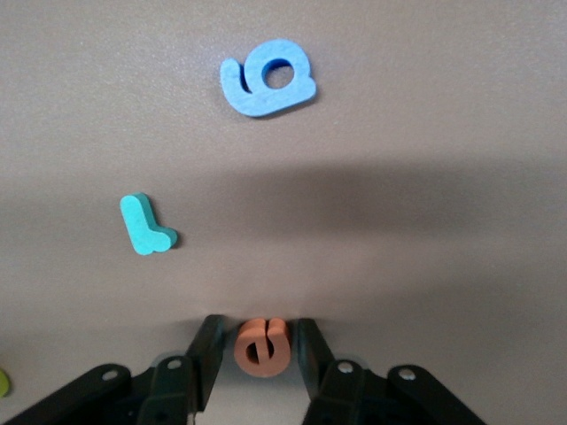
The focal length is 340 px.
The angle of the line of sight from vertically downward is 13 deg.
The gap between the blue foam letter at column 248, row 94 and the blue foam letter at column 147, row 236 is 51 millimeters.
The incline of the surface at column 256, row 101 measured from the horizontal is 3 deg.
